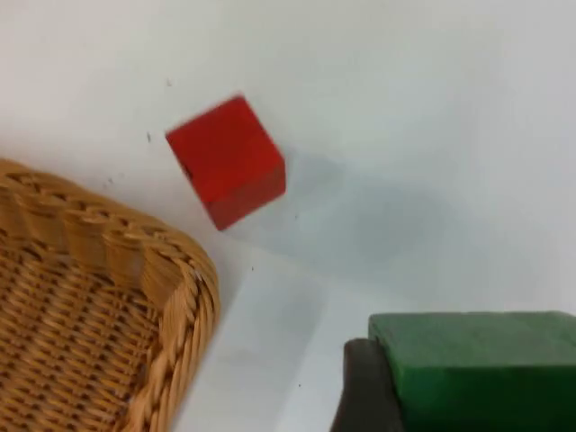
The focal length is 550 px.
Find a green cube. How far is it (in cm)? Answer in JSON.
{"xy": [487, 373], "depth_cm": 9.0}
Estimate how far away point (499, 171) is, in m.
0.34
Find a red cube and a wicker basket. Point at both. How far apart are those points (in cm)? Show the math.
Red cube: at (232, 164), depth ≈ 29.1 cm
Wicker basket: at (111, 305), depth ≈ 31.0 cm
Offset across the image ≈ 10.4 cm
Depth offset = 31.0 - 29.1 = 1.9 cm
Total distance = sqrt(offset across the image^2 + depth offset^2) = sqrt(10.4^2 + 1.9^2) = 10.6 cm
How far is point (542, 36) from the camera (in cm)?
37.1
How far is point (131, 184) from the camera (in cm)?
34.3
